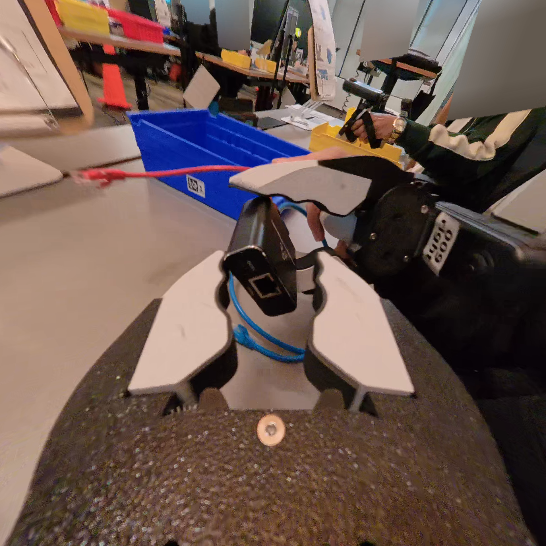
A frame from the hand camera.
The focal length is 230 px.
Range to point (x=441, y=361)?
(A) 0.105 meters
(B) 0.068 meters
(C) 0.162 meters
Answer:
B
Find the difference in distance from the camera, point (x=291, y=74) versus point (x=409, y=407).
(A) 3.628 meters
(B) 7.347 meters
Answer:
A
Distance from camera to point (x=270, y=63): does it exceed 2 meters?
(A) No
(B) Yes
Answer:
B
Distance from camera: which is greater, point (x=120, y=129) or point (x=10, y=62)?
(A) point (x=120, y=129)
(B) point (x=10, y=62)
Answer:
A
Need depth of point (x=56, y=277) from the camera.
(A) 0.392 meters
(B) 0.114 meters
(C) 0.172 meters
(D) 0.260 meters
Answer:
D
